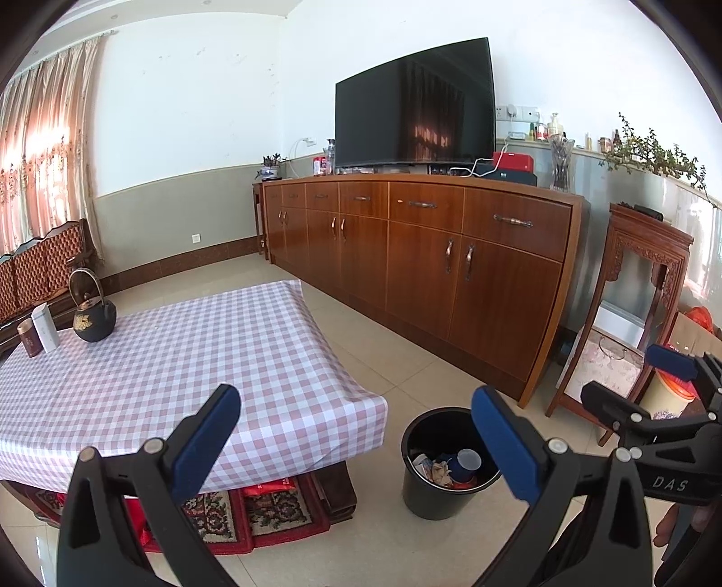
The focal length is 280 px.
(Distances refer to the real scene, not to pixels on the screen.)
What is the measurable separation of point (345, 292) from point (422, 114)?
1102 mm

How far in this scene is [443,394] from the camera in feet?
3.217

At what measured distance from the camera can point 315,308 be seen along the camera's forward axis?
165.0cm

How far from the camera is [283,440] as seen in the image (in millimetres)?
329

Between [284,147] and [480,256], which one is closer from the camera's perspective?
[480,256]

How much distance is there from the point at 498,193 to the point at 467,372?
0.718 meters

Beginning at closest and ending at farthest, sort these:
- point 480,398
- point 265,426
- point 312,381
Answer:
point 480,398 → point 265,426 → point 312,381

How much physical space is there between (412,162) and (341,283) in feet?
2.655

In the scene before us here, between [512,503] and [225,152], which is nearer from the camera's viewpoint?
[512,503]

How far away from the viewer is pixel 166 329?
55.5cm

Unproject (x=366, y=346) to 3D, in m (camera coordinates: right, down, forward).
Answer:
(0.062, 0.181, 1.285)

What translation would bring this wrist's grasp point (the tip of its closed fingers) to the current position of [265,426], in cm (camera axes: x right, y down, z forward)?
(-11.4, 12.1, 19.6)

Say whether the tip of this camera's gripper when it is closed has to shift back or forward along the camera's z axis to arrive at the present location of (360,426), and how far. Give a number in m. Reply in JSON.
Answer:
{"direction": "forward", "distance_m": 0.242}

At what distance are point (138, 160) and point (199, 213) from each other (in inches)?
35.88

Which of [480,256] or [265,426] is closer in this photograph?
[265,426]

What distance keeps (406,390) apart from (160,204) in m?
2.672

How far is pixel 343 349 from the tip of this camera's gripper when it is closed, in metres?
1.152

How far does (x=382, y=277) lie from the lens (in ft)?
4.372

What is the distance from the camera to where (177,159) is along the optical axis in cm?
199.3

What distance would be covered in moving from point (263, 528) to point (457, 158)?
1485mm

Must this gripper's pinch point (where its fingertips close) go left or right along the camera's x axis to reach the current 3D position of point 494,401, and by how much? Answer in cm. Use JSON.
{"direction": "right", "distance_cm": 5.3}

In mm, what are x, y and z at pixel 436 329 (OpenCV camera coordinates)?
(357, 92, 1146)

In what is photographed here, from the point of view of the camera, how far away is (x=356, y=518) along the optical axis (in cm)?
56.4

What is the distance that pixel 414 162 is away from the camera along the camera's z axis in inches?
49.37

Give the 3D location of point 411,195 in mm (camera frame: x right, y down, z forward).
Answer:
(238, -454, 1036)

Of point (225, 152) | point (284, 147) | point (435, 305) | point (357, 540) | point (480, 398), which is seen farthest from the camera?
point (284, 147)

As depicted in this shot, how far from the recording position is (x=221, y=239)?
8.586 ft
